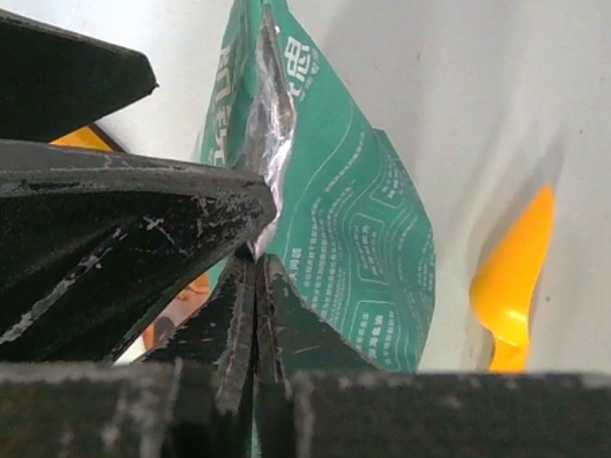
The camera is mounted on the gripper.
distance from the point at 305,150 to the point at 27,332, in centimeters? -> 9.7
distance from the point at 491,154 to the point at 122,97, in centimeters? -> 38.3
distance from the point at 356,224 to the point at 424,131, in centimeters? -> 33.4
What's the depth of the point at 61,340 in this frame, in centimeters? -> 11.5
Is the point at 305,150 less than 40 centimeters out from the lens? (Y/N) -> Y
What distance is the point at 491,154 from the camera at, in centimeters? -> 50.0
